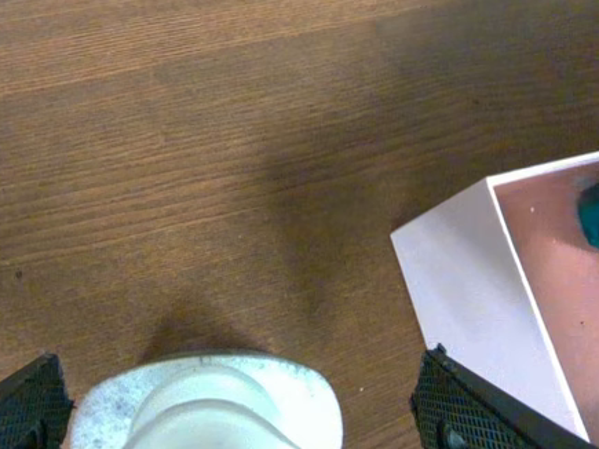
Work out how far point column 81, row 357 is from the camera's viewpoint. 21.9cm.
Estimate the camera's range to point column 234, row 294. 24.1cm.
Point column 522, row 232 and point column 234, row 294: distance? 17.2cm.
Depth to point column 477, row 87, please. 30.2cm.
Depth of point column 522, row 232 from the viewer? 27.8cm.
I need to know which is nearer the camera, point column 223, row 305 or point column 295, row 110. Point column 223, row 305.
Estimate the distance from the camera to point column 79, row 3. 27.1cm.
